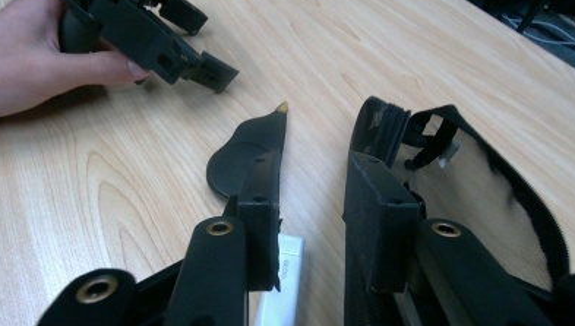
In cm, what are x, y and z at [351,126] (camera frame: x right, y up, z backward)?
(5.4, 3.1, -26.8)

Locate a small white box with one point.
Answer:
(284, 290)

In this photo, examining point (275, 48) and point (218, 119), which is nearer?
point (218, 119)

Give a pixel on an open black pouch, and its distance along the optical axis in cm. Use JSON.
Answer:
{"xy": [486, 187], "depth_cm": 18.1}

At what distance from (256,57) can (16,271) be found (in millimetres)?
242

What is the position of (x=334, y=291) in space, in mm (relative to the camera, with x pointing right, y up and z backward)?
(28, -77, -191)

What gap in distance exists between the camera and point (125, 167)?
0.221 m

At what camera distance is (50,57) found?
196 mm

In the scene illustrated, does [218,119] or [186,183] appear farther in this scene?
[218,119]

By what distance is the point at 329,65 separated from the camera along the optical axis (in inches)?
12.27

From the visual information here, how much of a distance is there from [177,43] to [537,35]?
1.873 m

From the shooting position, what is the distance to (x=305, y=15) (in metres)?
0.357

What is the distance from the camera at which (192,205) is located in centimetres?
21.1

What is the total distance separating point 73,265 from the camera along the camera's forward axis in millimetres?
181

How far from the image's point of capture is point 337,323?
0.591 ft

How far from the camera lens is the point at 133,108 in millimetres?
251

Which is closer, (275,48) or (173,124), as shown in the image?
(173,124)

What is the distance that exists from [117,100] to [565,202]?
36.4 centimetres

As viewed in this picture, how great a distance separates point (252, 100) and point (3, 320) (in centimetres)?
21.1
